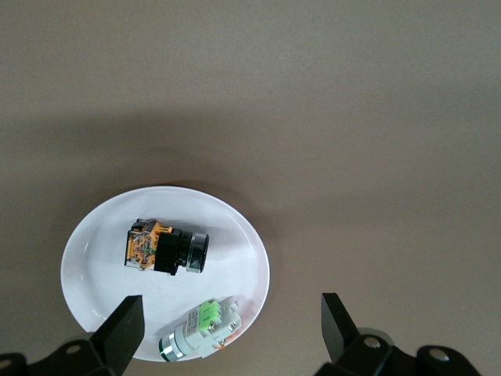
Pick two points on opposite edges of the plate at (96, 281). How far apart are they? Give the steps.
True size ≈ 18.2 cm
Opposite edges: (64, 297), (263, 246)
Size in the image = √((263 − 64)² + (297 − 246)²) = 205 px
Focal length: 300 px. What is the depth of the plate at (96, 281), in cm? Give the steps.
Distance = focal length × true size / size in the image = 300 × 18.2 / 205 = 26.6 cm
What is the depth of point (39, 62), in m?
0.225
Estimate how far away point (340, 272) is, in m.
0.313
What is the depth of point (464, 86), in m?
0.268
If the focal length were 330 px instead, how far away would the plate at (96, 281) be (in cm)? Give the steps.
Distance = focal length × true size / size in the image = 330 × 18.2 / 205 = 29.3 cm
